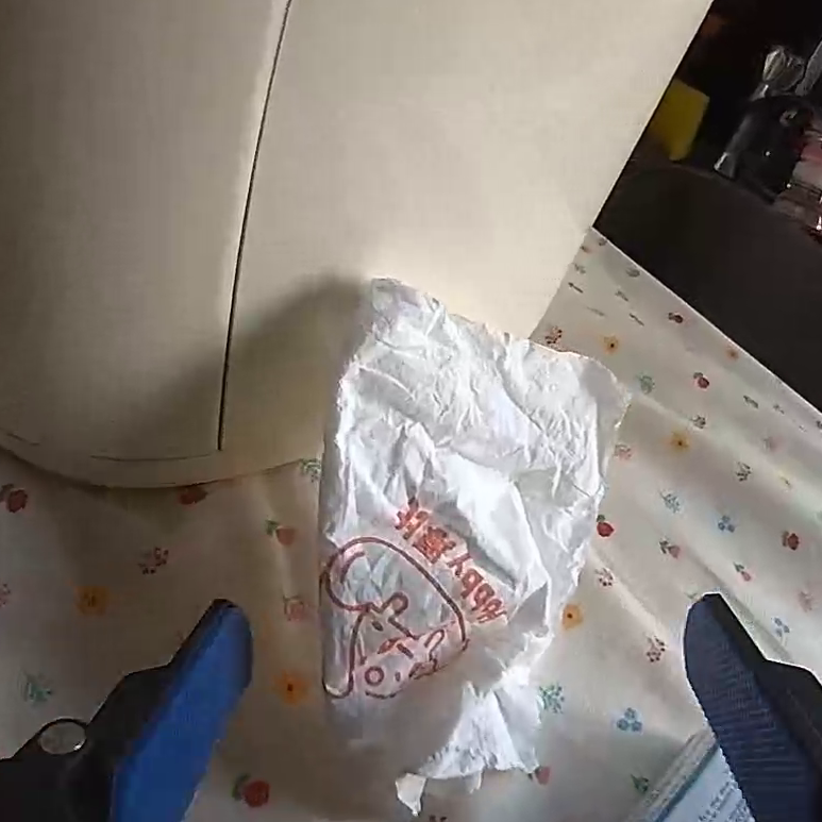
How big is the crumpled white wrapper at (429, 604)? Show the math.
Physical size ≈ 8.4 cm
Opposite edges: (392, 756), (497, 332)
Size in the image = √((497 − 392)² + (756 − 332)²) = 437 px
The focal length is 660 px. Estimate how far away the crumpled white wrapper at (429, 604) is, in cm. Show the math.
Depth = focal length × physical size ÷ size in the image = 660 × 8.4 ÷ 437 = 12.7 cm
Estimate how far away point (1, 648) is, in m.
0.108
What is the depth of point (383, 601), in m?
0.113
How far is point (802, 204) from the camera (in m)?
0.379
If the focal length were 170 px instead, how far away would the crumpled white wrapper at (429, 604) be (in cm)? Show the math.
Depth = focal length × physical size ÷ size in the image = 170 × 8.4 ÷ 437 = 3.3 cm
